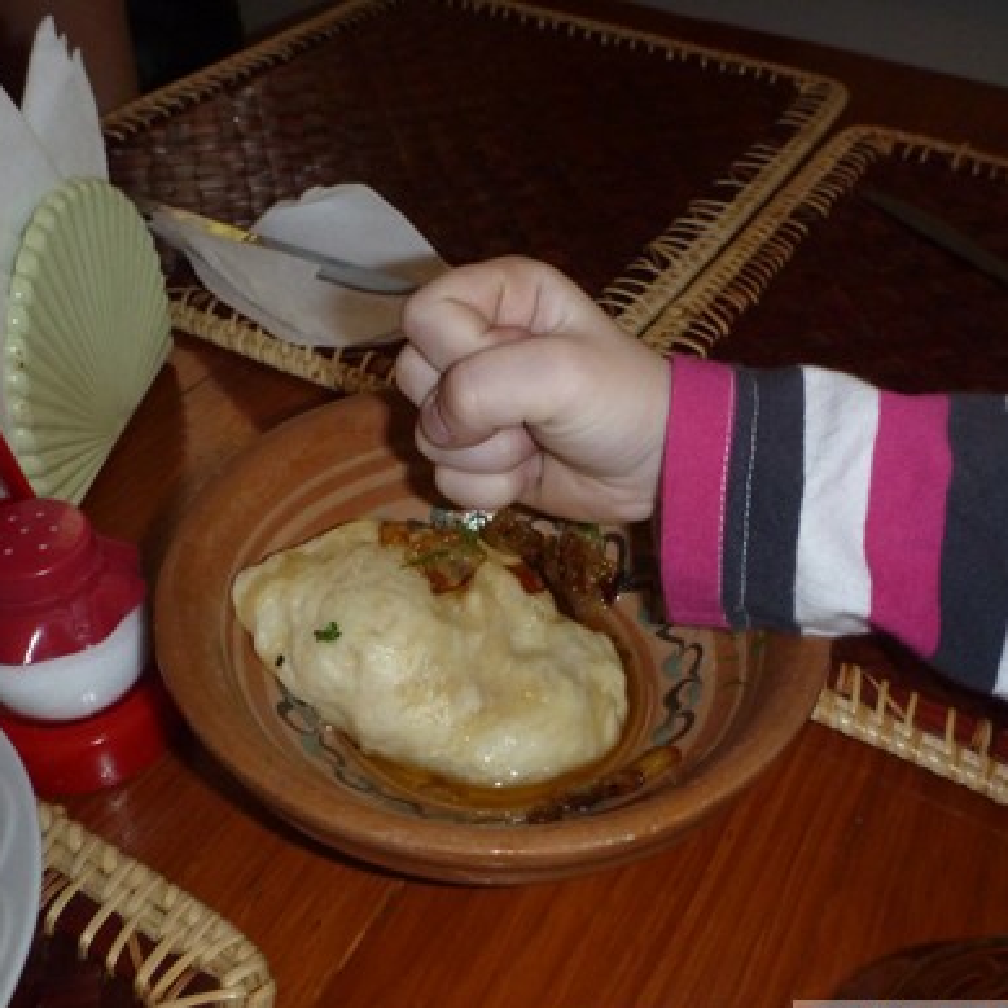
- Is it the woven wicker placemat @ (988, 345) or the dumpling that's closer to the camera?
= dumpling
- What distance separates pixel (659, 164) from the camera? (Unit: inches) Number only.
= 26.5
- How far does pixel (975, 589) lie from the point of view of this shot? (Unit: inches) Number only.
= 15.8
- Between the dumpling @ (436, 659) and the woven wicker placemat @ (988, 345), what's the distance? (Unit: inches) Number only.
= 10.8
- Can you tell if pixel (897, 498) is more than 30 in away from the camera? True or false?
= False.
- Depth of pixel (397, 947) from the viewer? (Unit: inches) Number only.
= 15.2
